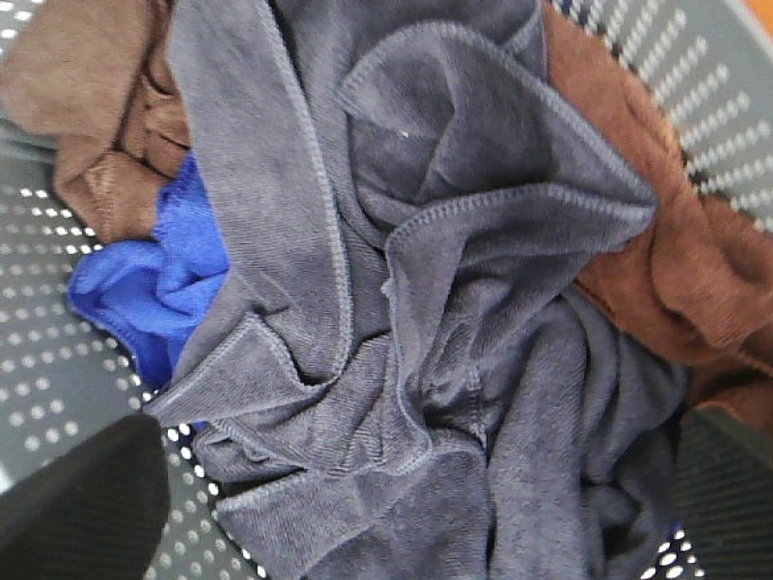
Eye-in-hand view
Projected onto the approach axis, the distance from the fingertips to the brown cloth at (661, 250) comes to 13 cm.
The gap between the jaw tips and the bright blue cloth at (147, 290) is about 21 cm.
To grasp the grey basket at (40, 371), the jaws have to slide left.
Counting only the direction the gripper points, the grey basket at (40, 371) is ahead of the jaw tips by 13 cm.
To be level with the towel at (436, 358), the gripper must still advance 15 cm.
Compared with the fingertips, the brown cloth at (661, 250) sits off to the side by 9 cm right.
